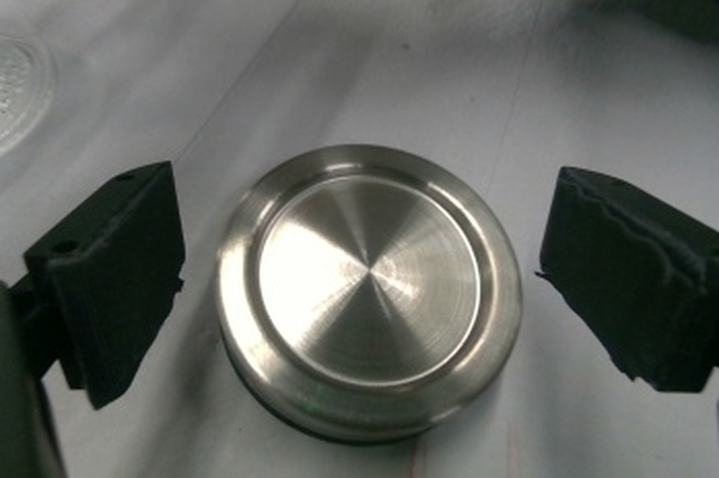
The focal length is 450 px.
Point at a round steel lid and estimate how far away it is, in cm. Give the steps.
Location: (369, 279)
Edge pixels: (219, 293), (520, 293)
Apparent size = 520 - 219 = 301 px
Real size ≈ 7.0 cm
Distance from the camera = focal length * real size / apparent size = 450 * 7.0 / 301 = 10.5 cm
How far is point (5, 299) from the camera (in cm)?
6.4
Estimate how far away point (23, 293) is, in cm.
6.7
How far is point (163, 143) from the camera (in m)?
0.140
